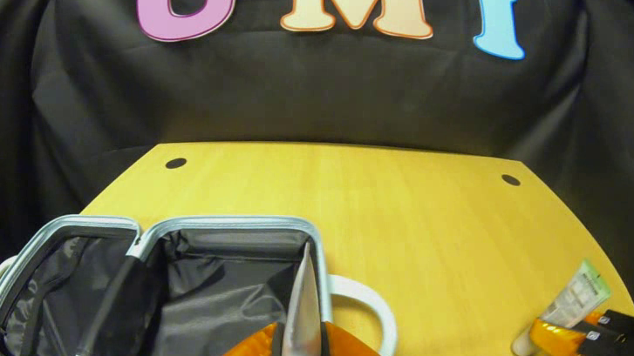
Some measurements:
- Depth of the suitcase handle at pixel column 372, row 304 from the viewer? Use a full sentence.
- In camera coordinates, the suitcase handle at pixel column 372, row 304 has a depth of 0.257 m.
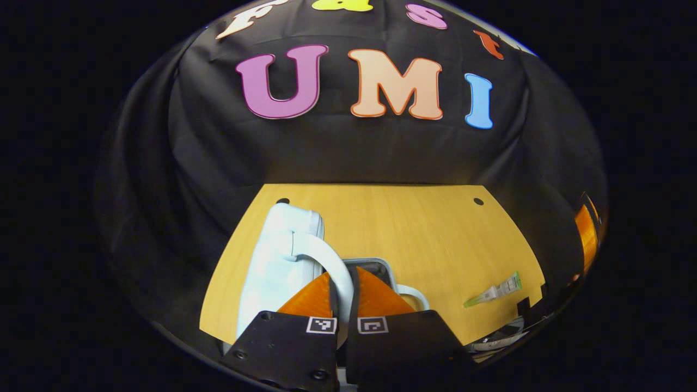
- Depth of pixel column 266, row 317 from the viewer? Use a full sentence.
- In camera coordinates, pixel column 266, row 317 has a depth of 0.062 m.
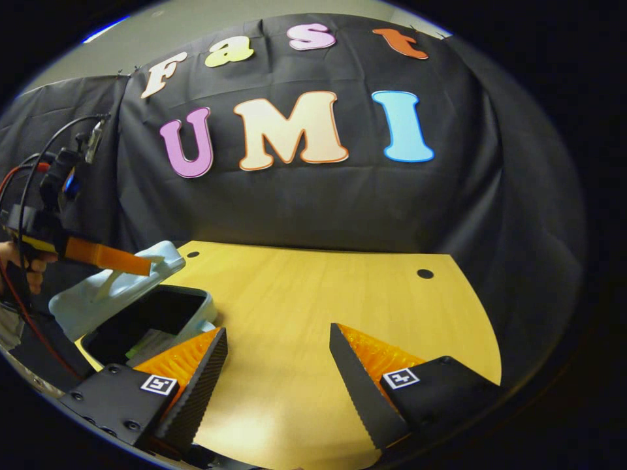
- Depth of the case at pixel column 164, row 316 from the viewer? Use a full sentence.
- In camera coordinates, the case at pixel column 164, row 316 has a depth of 0.378 m.
